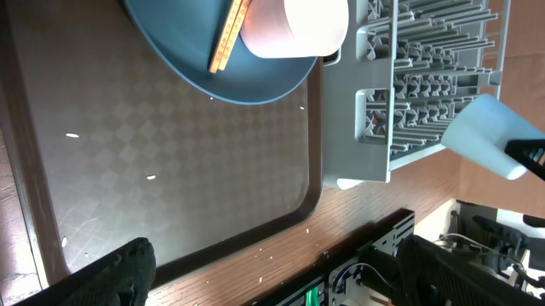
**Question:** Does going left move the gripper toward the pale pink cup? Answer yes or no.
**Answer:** No

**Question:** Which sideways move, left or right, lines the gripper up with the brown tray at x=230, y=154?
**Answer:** Left

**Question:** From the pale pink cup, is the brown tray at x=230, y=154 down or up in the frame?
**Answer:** Down

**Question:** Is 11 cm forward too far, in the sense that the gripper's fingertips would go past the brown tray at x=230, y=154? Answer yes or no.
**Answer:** No

